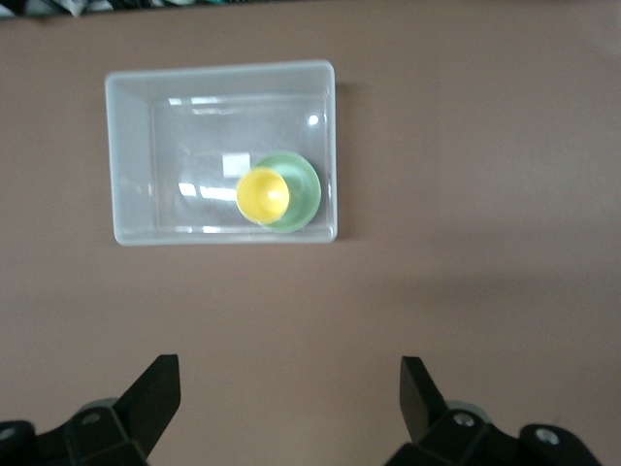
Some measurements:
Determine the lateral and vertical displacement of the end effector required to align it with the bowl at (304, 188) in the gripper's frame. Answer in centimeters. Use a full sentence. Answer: It's 0.4 centimeters left and 9.9 centimeters up in the gripper's frame.
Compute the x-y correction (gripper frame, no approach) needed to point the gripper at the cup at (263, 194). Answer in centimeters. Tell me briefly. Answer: Go 5.8 centimeters left and 8.9 centimeters up.
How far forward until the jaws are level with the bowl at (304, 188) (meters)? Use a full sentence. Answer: Projected onto the approach axis, the distance from the fingertips to the bowl at (304, 188) comes to 0.400 meters.
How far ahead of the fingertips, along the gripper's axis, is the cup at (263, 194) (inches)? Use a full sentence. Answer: In the pointing direction, the distance still to close between the jaws and the cup at (263, 194) is 13.8 inches.
